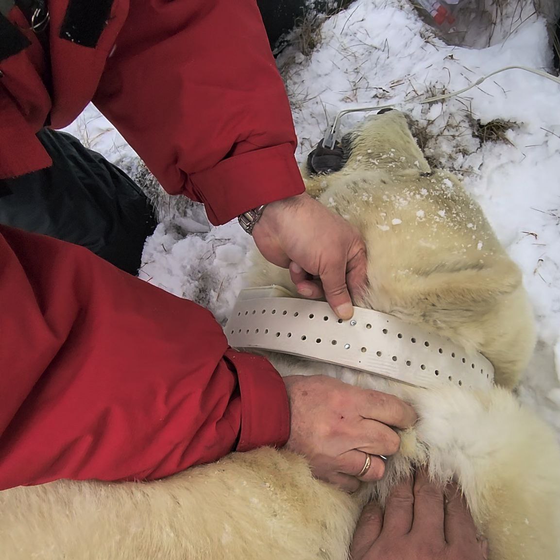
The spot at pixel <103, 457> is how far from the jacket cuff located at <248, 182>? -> about 36.0 centimeters
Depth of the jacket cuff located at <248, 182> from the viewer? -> about 80.6 centimeters
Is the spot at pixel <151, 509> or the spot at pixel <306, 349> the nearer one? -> the spot at pixel <151, 509>
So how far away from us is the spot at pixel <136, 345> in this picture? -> about 70.2 centimeters
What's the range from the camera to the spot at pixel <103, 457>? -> about 67.1 centimeters
